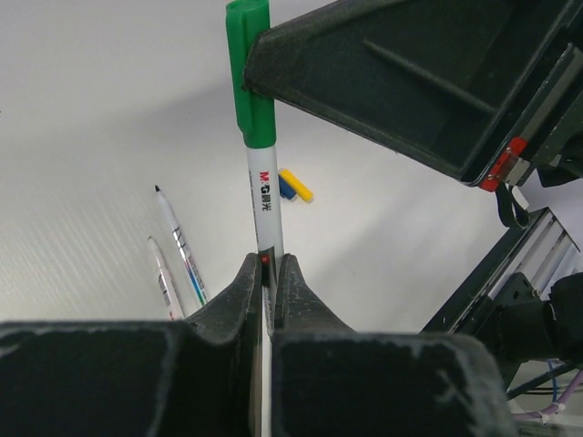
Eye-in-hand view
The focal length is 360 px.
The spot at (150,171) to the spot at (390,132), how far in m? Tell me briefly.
The spot at (150,171) and the spot at (390,132) are 0.249 m apart.
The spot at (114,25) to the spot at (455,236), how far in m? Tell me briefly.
The spot at (114,25) and the spot at (455,236) are 0.464 m apart.
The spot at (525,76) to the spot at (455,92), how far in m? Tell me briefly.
The spot at (525,76) and the spot at (455,92) are 0.023 m apart.
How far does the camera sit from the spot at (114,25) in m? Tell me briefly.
Along the camera's viewing axis, the spot at (114,25) is 0.347 m out.
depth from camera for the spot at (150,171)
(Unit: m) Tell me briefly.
Looking through the camera, the spot at (150,171) is about 0.310 m away.
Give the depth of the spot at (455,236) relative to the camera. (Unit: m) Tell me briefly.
The camera is separated from the spot at (455,236) by 0.474 m.
